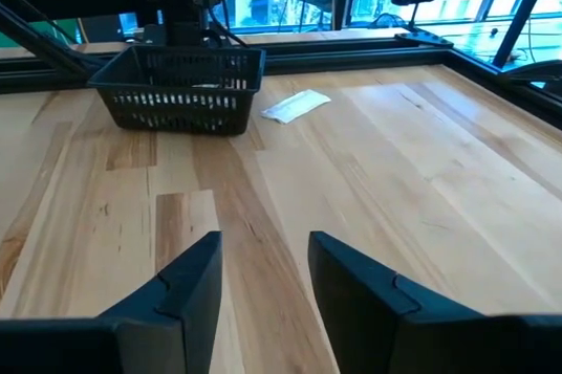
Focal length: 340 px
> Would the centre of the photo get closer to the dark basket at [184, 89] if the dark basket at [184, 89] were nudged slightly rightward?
yes
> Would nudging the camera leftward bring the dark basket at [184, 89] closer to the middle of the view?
yes
